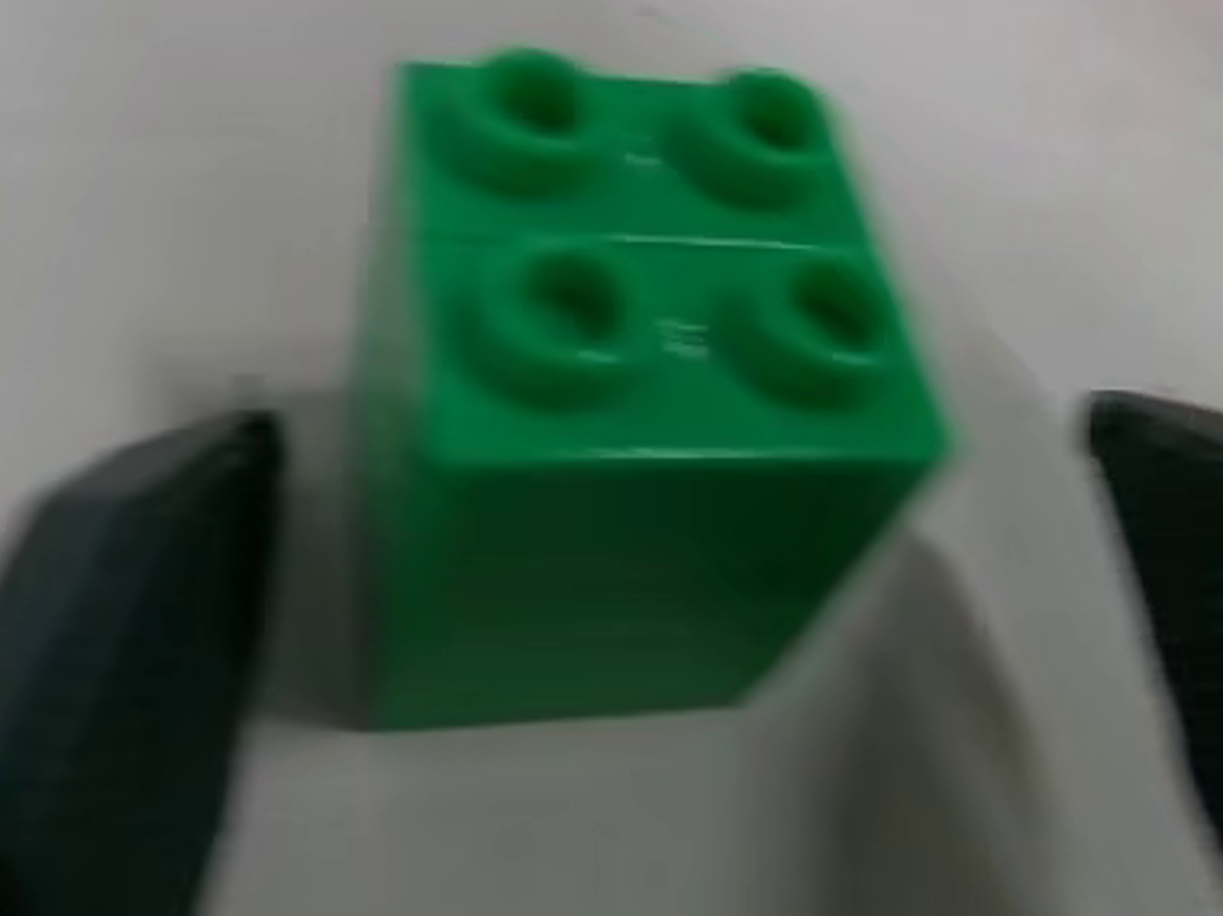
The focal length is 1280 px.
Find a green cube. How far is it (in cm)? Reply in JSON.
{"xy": [650, 411], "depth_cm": 7.4}
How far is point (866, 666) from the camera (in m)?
0.10
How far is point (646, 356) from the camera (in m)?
0.07
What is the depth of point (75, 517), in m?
0.07
